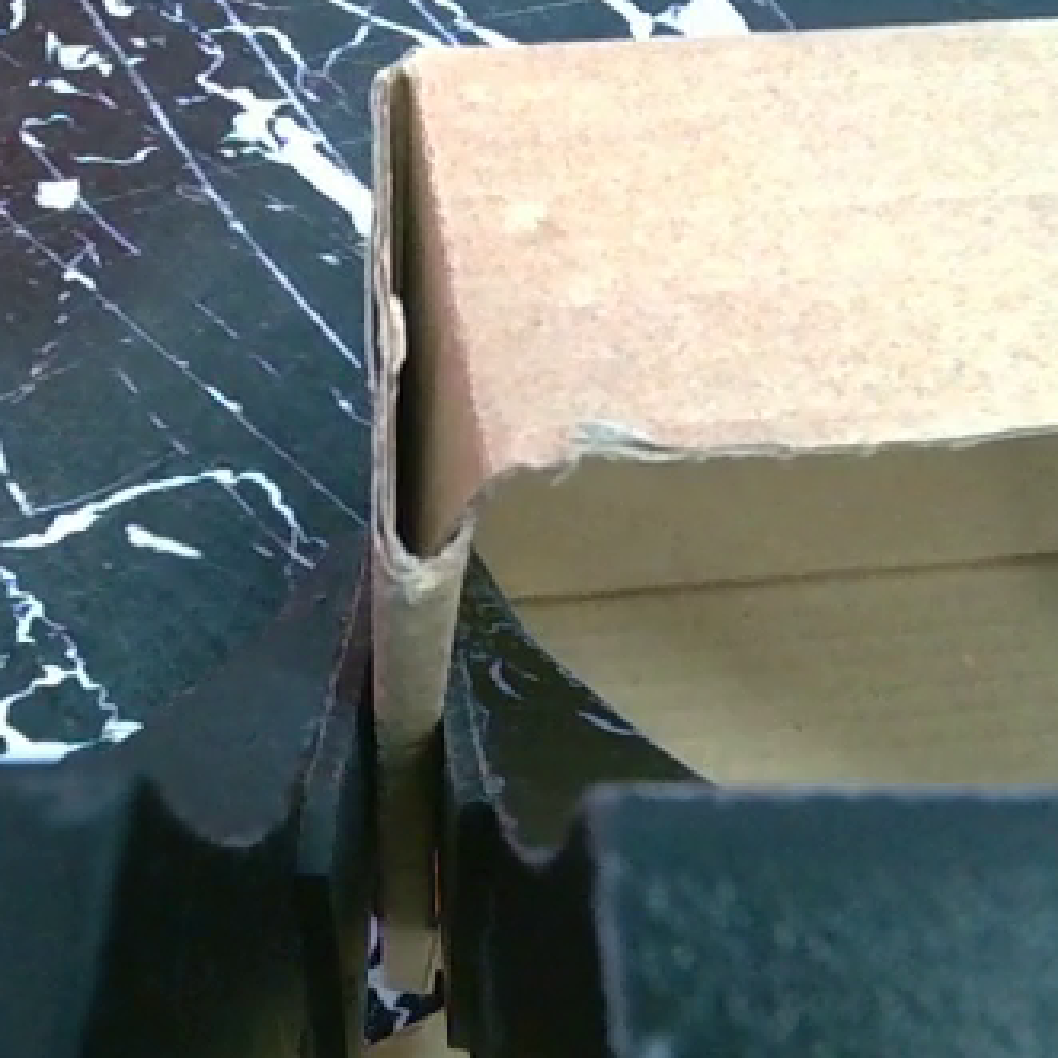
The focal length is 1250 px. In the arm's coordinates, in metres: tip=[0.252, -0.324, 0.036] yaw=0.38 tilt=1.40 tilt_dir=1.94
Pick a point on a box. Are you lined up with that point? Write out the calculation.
Box: pixel (839, 375)
Spot straight below the gripper: (404, 572)
Error right in the image ≈ 0.022 m
Error up in the image ≈ -0.017 m (measured parallel to the ground, though from here the point appears above the landing spot)
Image right, in the arm's axes = (cos(yaw), sin(yaw)) = (cos(0.38), sin(0.38)) = (0.929, 0.371)
Image up, in the arm's axes = (-sin(yaw), cos(yaw)) = (-0.371, 0.929)
Move = error right × image right + error up × image up = 0.022 × (0.929, 0.371) + (-0.017) × (-0.371, 0.929) = (0.027, -0.008) m
Goal = tip + move = (0.252, -0.324) + (0.027, -0.008) = (0.279, -0.332) m
Distance to move = √(0.027² + (-0.008)²) = 0.028 m
Lined up (within 0.02 m)? 0.028 ≥ 0.02, so no
